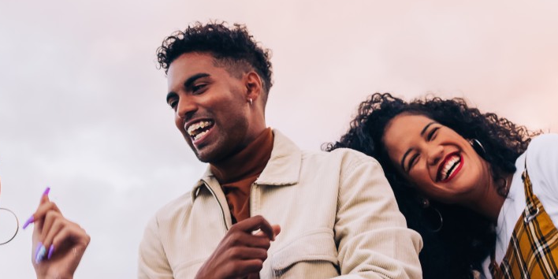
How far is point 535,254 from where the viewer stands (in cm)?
280

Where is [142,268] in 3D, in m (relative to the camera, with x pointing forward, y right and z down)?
(3.25, -0.53, 0.50)

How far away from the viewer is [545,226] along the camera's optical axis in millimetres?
2781

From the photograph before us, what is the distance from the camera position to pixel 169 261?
3184mm

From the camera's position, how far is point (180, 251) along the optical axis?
3148mm

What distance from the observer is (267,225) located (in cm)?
266

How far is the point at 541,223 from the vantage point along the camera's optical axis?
110 inches

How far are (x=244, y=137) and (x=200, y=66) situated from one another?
1.44 ft

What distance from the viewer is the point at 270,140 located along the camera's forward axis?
3551mm

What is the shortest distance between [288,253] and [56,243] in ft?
2.92

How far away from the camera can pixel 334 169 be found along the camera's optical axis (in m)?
3.17

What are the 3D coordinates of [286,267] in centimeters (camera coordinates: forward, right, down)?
(284, 3, 44)

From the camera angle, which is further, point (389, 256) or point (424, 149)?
point (424, 149)

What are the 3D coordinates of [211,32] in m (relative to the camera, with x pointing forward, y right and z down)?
(3.97, -0.33, -0.52)

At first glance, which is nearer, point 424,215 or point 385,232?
point 385,232

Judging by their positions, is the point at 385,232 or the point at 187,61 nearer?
the point at 385,232

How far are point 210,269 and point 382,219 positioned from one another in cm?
66

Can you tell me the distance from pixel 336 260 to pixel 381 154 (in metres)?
0.98

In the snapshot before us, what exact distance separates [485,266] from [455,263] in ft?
0.57

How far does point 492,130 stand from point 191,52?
57.5 inches

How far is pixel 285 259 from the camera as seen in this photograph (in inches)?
112
